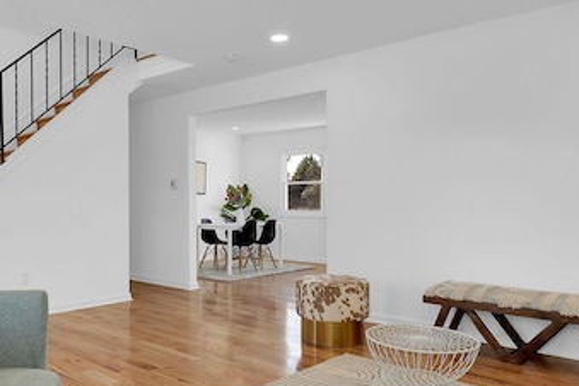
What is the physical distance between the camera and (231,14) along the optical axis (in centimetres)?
395

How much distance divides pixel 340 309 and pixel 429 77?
213cm

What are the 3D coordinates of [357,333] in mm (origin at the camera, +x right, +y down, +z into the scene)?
(508, 1110, 4252)

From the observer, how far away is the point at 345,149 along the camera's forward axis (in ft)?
17.0

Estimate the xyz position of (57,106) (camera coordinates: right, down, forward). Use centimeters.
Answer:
(-254, -94, 538)

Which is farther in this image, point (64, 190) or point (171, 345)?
point (64, 190)

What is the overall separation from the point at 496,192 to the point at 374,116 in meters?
1.24

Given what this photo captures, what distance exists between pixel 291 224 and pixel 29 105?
578 cm

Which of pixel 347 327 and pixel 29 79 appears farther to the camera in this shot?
pixel 29 79

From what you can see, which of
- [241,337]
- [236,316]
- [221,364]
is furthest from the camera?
[236,316]

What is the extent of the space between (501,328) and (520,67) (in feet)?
6.58

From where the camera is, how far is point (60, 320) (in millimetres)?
4747

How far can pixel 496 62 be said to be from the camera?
14.5ft

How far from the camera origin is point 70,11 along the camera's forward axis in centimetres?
365

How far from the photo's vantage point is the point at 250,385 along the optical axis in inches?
127

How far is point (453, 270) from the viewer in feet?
15.0

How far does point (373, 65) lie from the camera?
503 centimetres

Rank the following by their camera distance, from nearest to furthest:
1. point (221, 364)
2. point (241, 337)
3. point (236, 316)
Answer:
point (221, 364) < point (241, 337) < point (236, 316)

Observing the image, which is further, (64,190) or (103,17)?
(64,190)

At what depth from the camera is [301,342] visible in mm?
4242

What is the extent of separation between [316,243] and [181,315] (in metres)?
5.17

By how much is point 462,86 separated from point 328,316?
7.14 ft

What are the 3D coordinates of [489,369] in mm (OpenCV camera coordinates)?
(1318, 1200, 3811)
